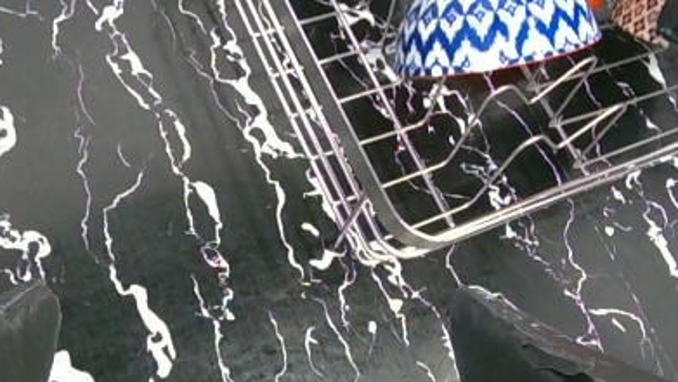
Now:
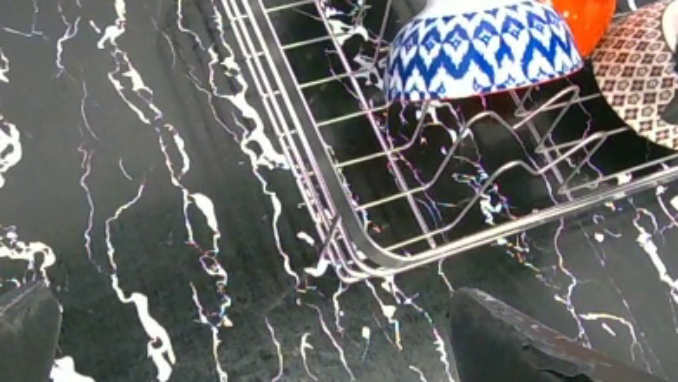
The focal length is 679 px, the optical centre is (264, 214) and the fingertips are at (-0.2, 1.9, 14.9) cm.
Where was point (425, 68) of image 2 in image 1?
[448, 42]
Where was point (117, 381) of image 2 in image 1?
[114, 376]
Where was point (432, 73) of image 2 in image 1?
[455, 47]
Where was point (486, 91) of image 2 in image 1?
[513, 63]
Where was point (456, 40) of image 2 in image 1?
[480, 12]
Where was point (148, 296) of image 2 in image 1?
[147, 288]
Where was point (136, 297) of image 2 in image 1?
[134, 289]
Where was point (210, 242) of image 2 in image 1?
[212, 232]
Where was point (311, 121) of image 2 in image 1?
[330, 95]
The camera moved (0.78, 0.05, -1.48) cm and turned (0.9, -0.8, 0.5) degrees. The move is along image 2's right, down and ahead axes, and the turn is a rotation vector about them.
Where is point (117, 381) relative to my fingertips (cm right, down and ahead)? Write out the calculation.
Match in image 1: (114, 376)
Lens distortion: small
Without the rotation = (114, 376) rotated by (-0.9, 0.8, -0.5) degrees = (125, 388)
Disparity in x = 125 - 117 = 8 px, too small to triangulate
Estimated depth ~ 37.0 cm
Right of the camera = (x - centre x) * depth / focal length = (117 - 264) * 37.0 / 679 = -8.0 cm
Down from the camera = (y - centre y) * depth / focal length = (381 - 214) * 37.0 / 679 = 9.1 cm
From the fingertips = (right, down, depth) - fingertips = (-8.0, 9.1, 37.0) - (-0.2, 1.9, 14.9) = (-7.8, 7.2, 22.1) cm
Is that point where the fingertips would close? no
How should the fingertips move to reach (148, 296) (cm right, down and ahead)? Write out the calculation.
Match in image 1: (147, 288)
Lens distortion: small
Without the rotation = (147, 288) rotated by (-0.9, 0.8, -0.5) degrees = (157, 300)
Disparity in x = 157 - 148 = 9 px, too small to triangulate
Estimated depth ~ 39.0 cm
Right of the camera = (x - centre x) * depth / focal length = (148 - 264) * 39.0 / 679 = -6.7 cm
Down from the camera = (y - centre y) * depth / focal length = (296 - 214) * 39.0 / 679 = 4.7 cm
From the fingertips = (right, down, depth) - fingertips = (-6.7, 4.7, 39.0) - (-0.2, 1.9, 14.9) = (-6.5, 2.8, 24.1) cm
Is that point where the fingertips would close? no
